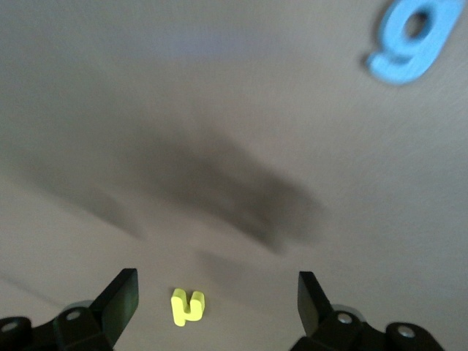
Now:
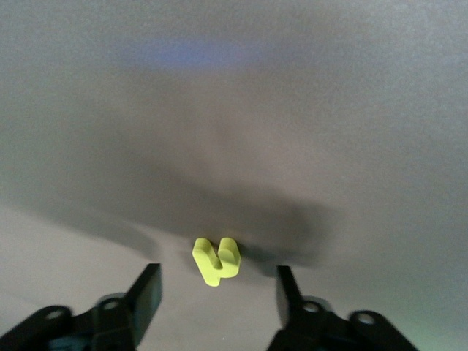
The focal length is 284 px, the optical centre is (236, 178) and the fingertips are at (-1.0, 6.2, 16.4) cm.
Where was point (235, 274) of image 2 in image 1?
[199, 318]
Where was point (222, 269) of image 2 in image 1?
[190, 313]
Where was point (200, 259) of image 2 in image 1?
[175, 304]
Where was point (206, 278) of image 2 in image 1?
[176, 319]
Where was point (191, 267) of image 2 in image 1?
[165, 307]
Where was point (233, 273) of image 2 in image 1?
[198, 317]
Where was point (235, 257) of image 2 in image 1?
[202, 306]
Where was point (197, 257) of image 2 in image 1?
[173, 301]
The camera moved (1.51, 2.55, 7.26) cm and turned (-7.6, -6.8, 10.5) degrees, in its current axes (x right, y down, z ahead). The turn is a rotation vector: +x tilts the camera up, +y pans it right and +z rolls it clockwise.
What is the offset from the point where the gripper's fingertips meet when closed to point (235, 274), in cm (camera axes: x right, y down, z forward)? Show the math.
In image 1: (199, 318)
Lens distortion: small
Corrected for the turn = (199, 318) rotated by (7.6, 6.8, -10.5) degrees = (255, 275)
Parallax in x = 255 - 235 = 20 px
Pixels from centre = 255 - 236 = 19 px
Depth = (focal length · move right - pixels from centre · move ahead) / parallax = (284 · 1.51 - 19 · 7.26) / 20 = (428.84 - 137.94) / 20 = 290.9 / 20 = 14.5 cm
Right of the camera = (x - centre x) · depth / focal length = (235 - 236) · 14.5 / 284 = -0.1 cm
Down from the camera = (y - centre y) · depth / focal length = (274 - 178) · 14.5 / 284 = 4.9 cm
From the fingertips = (right, down, depth) - fingertips = (-0.1, 4.9, 14.5) - (-1.0, 6.2, 16.4) = (0.9, -1.3, -1.9) cm
Between the fingers? maybe
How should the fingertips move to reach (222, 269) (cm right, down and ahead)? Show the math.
In image 1: (190, 313)
Lens distortion: small
Corrected for the turn = (190, 313) rotated by (7.6, 6.8, -10.5) degrees = (246, 271)
Parallax in x = 246 - 222 = 24 px
Pixels from centre = 246 - 236 = 10 px
Depth = (focal length · move right - pixels from centre · move ahead) / parallax = (284 · 1.51 - 10 · 7.26) / 24 = (428.84 - 72.6) / 24 = 356.24 / 24 = 14.8 cm
Right of the camera = (x - centre x) · depth / focal length = (222 - 236) · 14.8 / 284 = -0.7 cm
Down from the camera = (y - centre y) · depth / focal length = (269 - 178) · 14.8 / 284 = 4.7 cm
From the fingertips = (right, down, depth) - fingertips = (-0.7, 4.7, 14.8) - (-1.0, 6.2, 16.4) = (0.3, -1.5, -1.6) cm
Between the fingers? maybe
